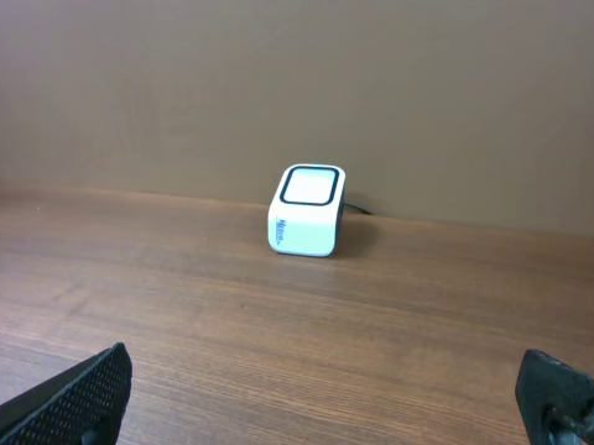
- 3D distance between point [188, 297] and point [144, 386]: 13 centimeters
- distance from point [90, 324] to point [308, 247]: 26 centimeters
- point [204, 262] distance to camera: 52 centimeters
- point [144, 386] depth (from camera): 34 centimeters
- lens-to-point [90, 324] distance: 42 centimeters
